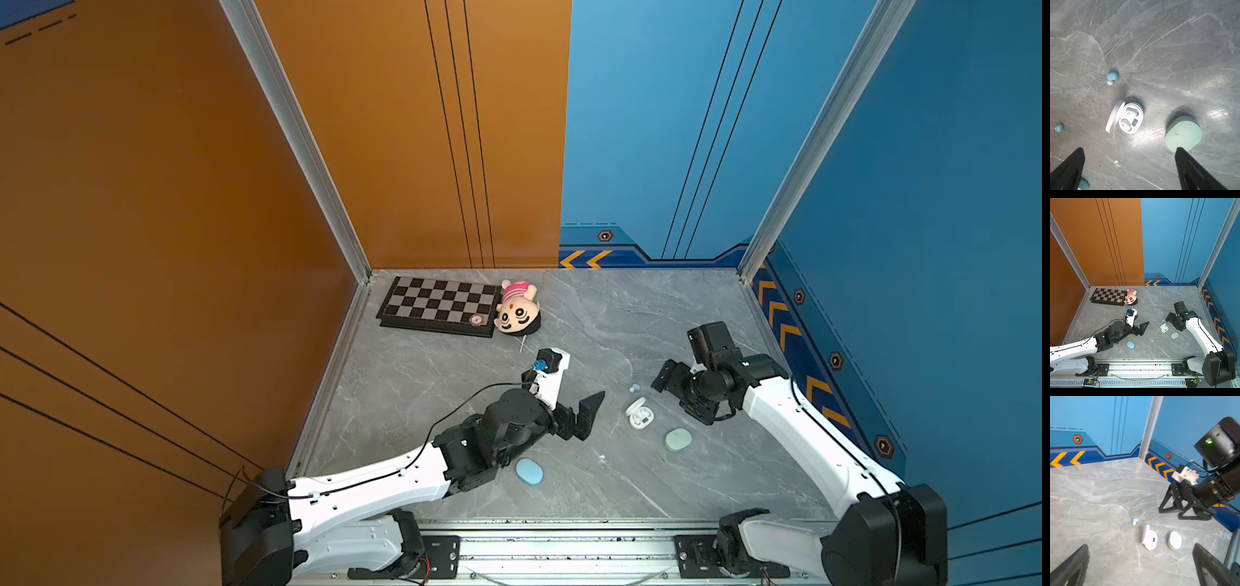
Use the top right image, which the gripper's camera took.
1. Figure out the distance from the fingertips to the closed mint case located at (1183, 133).
105 mm
2. How far do I need to slide sideways to line up with the white charging case located at (1125, 117)?
left 5 mm
3. how far forward along the tool axis is the white charging case located at (1125, 117) relative to the finger tips
92 mm
